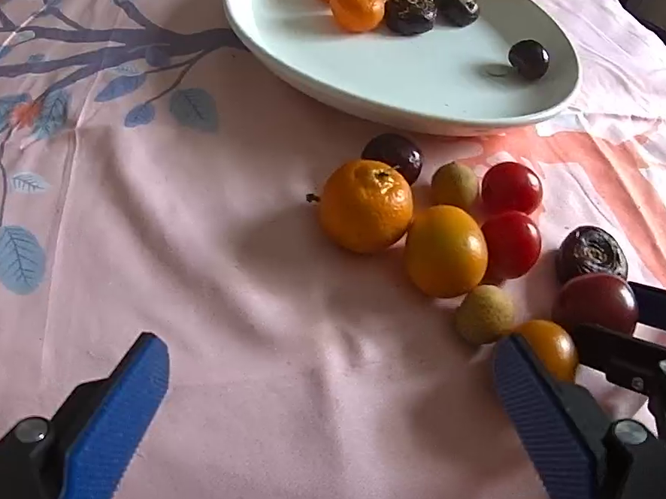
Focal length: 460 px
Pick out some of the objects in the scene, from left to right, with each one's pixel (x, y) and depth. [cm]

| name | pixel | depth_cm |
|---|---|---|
| orange tangerine | [365, 206] | 18.3 |
| dark purple fruit | [396, 151] | 21.9 |
| red cherry tomato | [507, 185] | 21.5 |
| red cherry tomato | [513, 241] | 19.0 |
| dark purple fruit | [530, 58] | 28.6 |
| dark purple fruit | [586, 249] | 20.0 |

